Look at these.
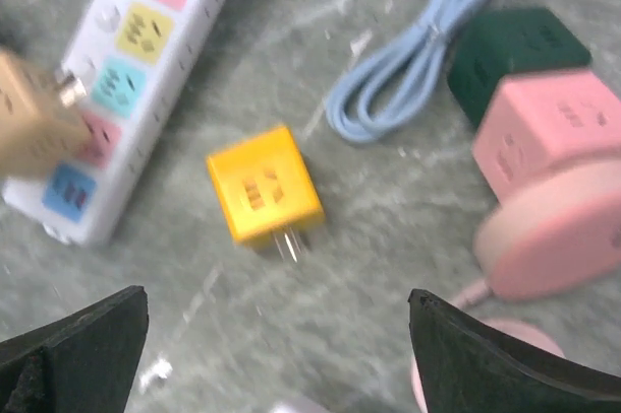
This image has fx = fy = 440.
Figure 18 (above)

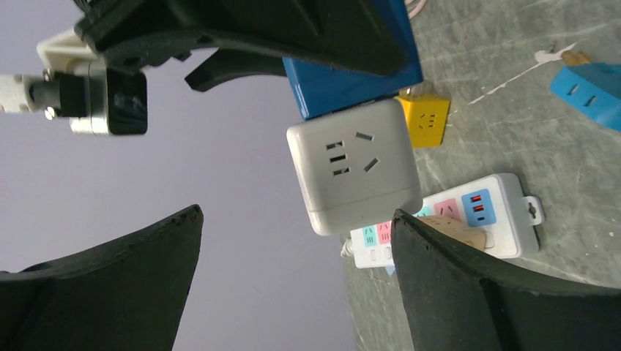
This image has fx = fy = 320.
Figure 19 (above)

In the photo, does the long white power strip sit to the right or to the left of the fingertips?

right

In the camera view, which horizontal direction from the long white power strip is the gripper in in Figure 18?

right

